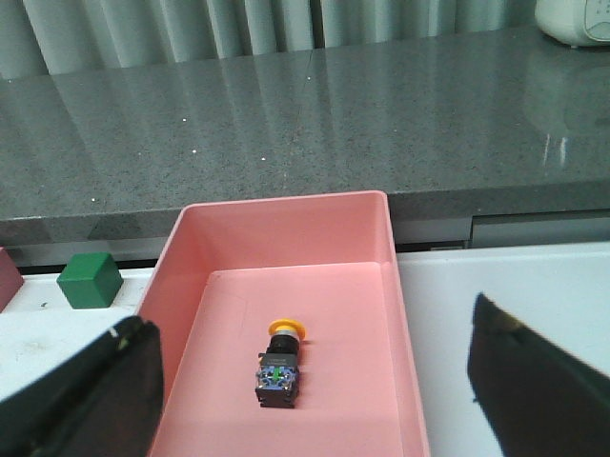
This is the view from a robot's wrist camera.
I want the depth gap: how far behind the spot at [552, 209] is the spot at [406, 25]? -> 19.3 in
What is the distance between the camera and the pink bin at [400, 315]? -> 14.9 in
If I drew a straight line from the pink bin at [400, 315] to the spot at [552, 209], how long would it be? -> 11.1 in
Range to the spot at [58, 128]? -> 31.5 in
